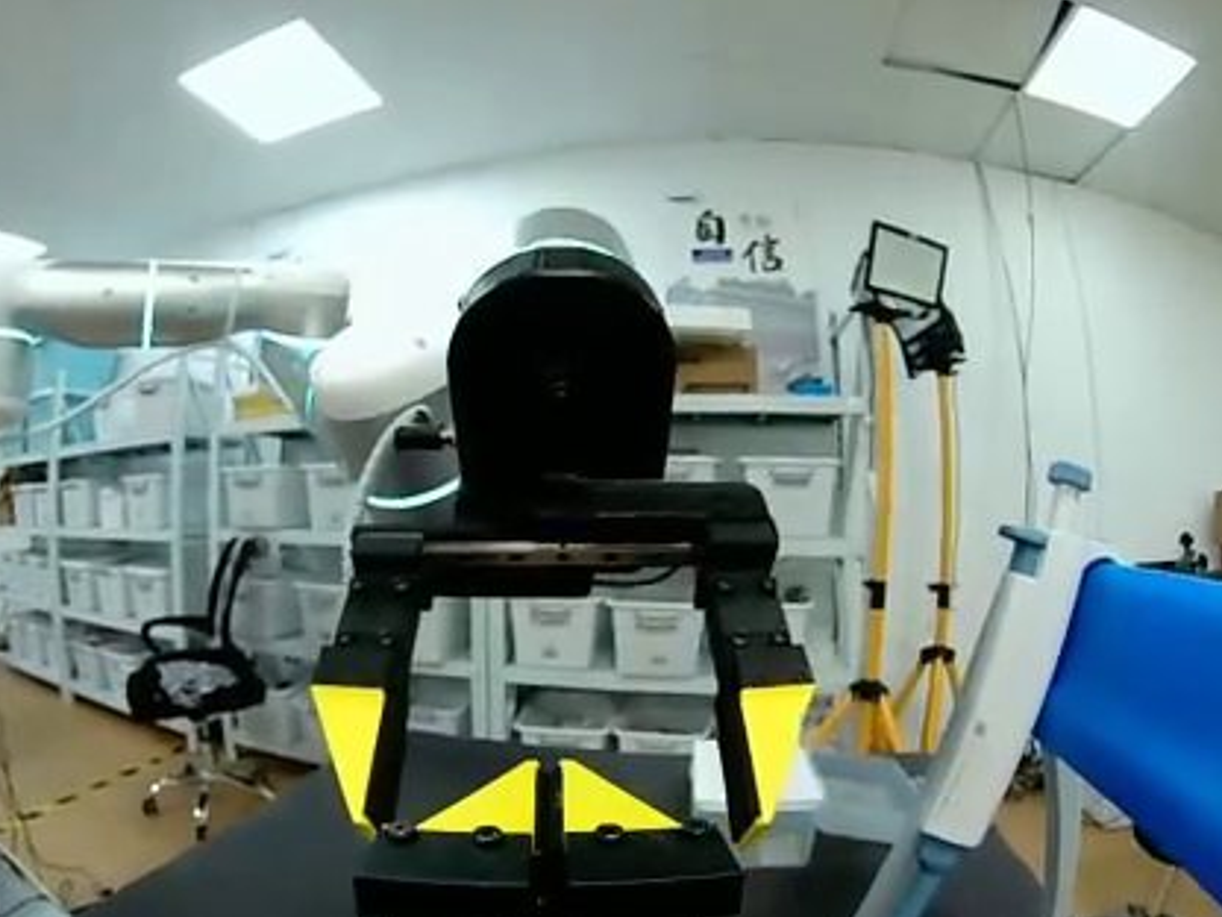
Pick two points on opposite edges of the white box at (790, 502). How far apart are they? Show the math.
Actual span ~ 22.4 cm
Edges: (790, 459), (790, 536)
Apparent span = 536 - 459 = 77 px
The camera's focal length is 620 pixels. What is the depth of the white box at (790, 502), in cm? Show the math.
Distance from the camera = focal length * actual span / apparent span = 620 * 22.4 / 77 = 180.4 cm
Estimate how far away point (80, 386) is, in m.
2.700
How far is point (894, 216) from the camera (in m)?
2.023
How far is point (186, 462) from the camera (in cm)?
229.4
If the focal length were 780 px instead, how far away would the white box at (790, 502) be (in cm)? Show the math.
Distance from the camera = focal length * actual span / apparent span = 780 * 22.4 / 77 = 226.9 cm
